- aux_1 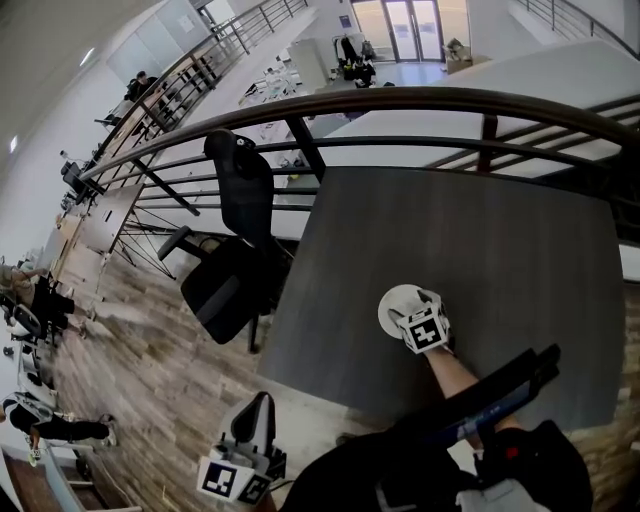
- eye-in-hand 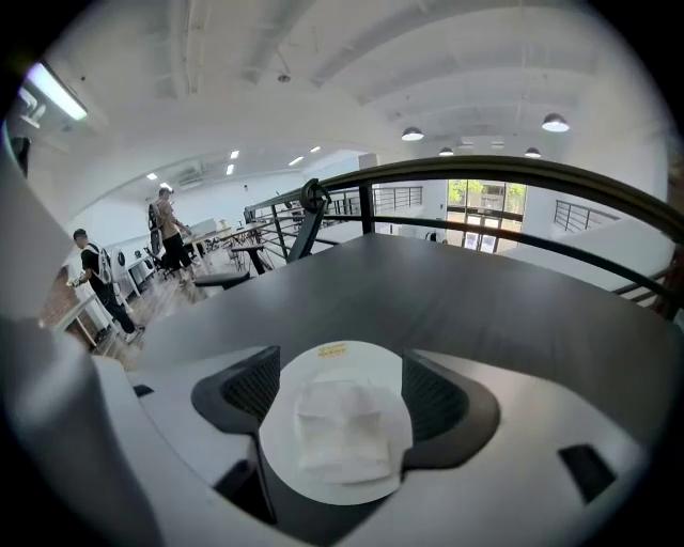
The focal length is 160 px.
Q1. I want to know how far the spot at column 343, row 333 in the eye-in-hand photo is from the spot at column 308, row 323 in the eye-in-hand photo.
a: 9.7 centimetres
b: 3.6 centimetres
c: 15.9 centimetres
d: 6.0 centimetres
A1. d: 6.0 centimetres

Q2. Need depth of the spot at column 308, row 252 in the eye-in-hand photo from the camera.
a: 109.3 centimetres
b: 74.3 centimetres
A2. b: 74.3 centimetres

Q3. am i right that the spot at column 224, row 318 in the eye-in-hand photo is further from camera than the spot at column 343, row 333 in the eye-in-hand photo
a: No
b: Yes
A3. b: Yes

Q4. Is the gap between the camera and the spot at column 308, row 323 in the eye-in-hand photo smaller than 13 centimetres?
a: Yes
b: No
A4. b: No

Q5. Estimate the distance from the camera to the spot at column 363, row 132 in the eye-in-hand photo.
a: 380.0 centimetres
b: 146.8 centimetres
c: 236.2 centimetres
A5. a: 380.0 centimetres

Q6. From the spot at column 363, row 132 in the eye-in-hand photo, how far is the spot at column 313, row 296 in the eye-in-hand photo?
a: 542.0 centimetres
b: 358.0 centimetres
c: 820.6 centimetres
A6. a: 542.0 centimetres

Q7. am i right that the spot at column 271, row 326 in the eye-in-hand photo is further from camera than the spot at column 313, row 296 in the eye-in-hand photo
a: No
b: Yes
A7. a: No

